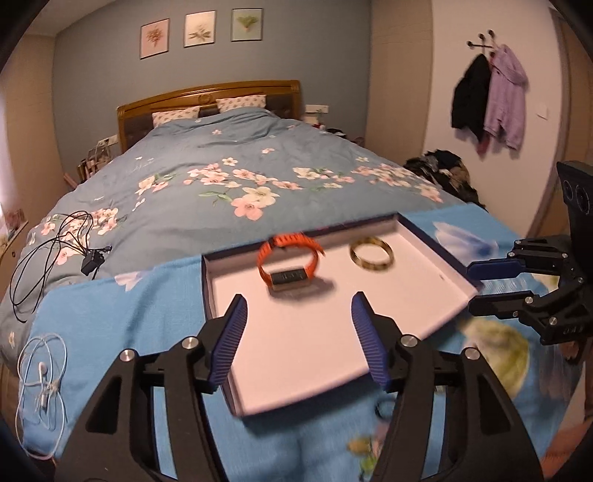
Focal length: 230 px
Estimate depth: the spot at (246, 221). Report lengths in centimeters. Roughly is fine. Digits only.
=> 47
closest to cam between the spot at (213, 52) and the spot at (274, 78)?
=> spot at (213, 52)
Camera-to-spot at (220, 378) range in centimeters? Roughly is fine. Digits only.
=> 7
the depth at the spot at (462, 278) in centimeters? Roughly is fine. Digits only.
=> 24
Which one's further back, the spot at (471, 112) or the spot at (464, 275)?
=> spot at (471, 112)
